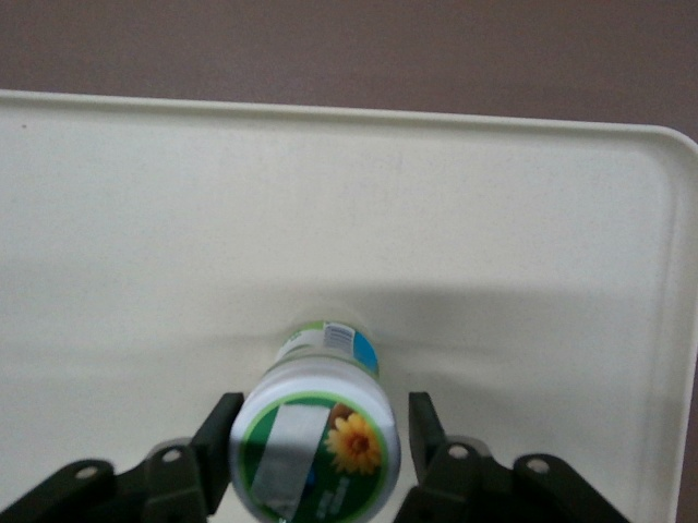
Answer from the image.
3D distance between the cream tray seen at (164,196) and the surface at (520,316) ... 185 mm
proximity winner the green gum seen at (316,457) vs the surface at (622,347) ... the green gum seen at (316,457)
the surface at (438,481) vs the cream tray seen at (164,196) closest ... the surface at (438,481)
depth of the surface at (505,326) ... 211 mm
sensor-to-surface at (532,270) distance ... 208 mm
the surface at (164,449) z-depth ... 105 mm
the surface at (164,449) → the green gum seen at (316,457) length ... 44 mm
